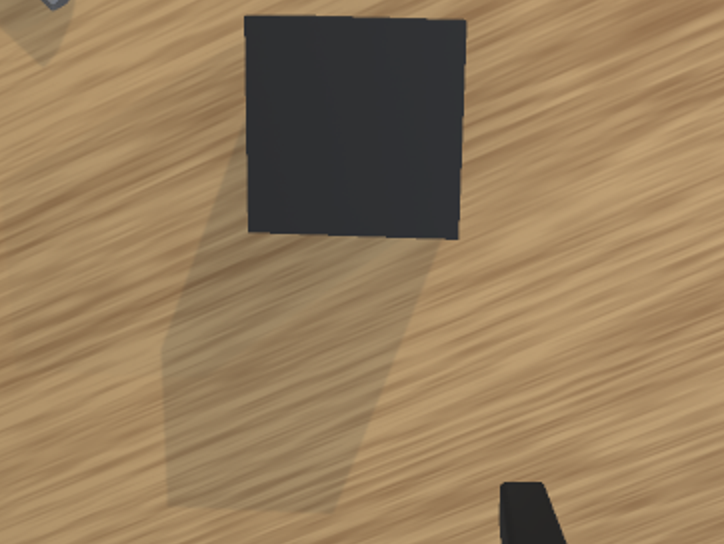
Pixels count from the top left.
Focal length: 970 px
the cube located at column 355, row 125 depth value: 20.6 centimeters
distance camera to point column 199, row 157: 25.8 centimeters
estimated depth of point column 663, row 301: 25.7 centimeters
